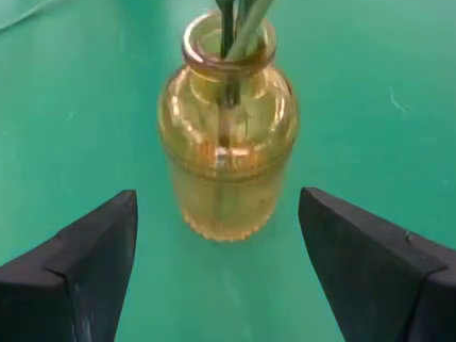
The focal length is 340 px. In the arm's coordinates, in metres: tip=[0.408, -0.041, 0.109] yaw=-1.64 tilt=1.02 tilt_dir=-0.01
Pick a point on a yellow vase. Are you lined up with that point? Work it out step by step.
Yellow vase: at (228, 102)
Where the gripper would land if lowered vertically: (219, 298)
Offset right in the picture ≈ 0.008 m
Offset up in the picture ≈ 0.046 m
Picture right, in the arm's axes = (cos(yaw), sin(yaw)) = (cos(-1.64), sin(-1.64)) = (-0.069, -0.998)
Picture up, in the arm's axes = (-sin(yaw), cos(yaw)) = (0.998, -0.069)
Move = offset right × picture right + offset up × picture up = 0.008 × (-0.069, -0.998) + 0.046 × (0.998, -0.069) = (0.045, -0.011) m
Target = tip + move = (0.408, -0.041) + (0.045, -0.011) = (0.453, -0.052) m
Length of the move = √(0.045² + (-0.011)²) = 0.046 m
Lined up (within 0.02 m)? 0.046 ≥ 0.02, so no
